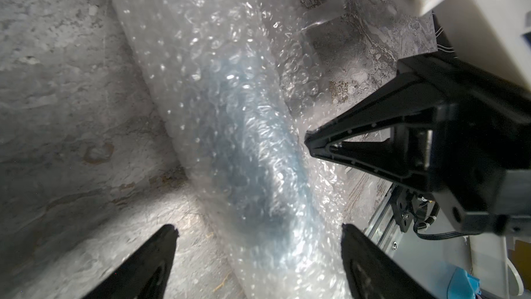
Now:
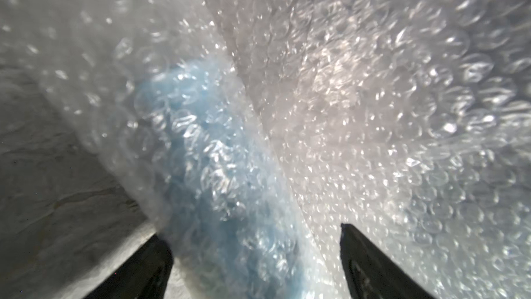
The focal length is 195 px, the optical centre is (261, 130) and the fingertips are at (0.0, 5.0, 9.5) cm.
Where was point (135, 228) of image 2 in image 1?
[122, 224]
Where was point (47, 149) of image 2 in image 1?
[36, 158]
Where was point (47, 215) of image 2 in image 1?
[40, 216]
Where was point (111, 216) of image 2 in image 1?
[99, 214]
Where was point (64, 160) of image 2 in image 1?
[52, 166]
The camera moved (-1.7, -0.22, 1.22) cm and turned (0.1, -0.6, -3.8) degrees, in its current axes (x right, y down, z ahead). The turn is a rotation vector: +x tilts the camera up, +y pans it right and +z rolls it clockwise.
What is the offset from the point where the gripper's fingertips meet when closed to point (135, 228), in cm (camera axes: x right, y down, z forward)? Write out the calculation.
Same point in image 1: (122, 224)
Lens distortion: small
Corrected for the turn = (122, 224) rotated by (-0.1, 0.6, 3.8) degrees = (119, 214)
Parallax in x = 119 - 135 = -16 px
Pixels from centre = 119 - 261 = -142 px
Depth = (focal length · move right - pixels from centre · move ahead) / parallax = (195 · (-1.7) - (-142) · 1.22) / (-16) = (-331.5 - (-173.24)) / (-16) = -158.26 / (-16) = 9.9 cm
Right of the camera ≈ -6.5 cm
Down from the camera ≈ 4.7 cm
Offset = (right, down, depth) - fingertips = (-6.5, 4.7, 9.9) - (0.0, 5.0, 9.5) = (-6.5, -0.3, 0.4) cm
Between the fingers? no
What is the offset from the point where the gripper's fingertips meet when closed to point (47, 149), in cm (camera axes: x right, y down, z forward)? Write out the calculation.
Same point in image 1: (36, 158)
Lens distortion: small
Corrected for the turn = (36, 158) rotated by (-0.1, 0.6, 3.8) degrees = (39, 143)
Parallax in x = 39 - 47 = -8 px, too small to triangulate
Estimated depth ≈ 8.7 cm
Right of the camera = (x - centre x) · depth / focal length = (47 - 261) · 8.7 / 195 = -9.5 cm
Down from the camera = (y - centre y) · depth / focal length = (149 - 130) · 8.7 / 195 = 0.8 cm
Offset = (right, down, depth) - fingertips = (-9.5, 0.8, 8.7) - (0.0, 5.0, 9.5) = (-9.5, -4.2, -0.8) cm
Between the fingers? no
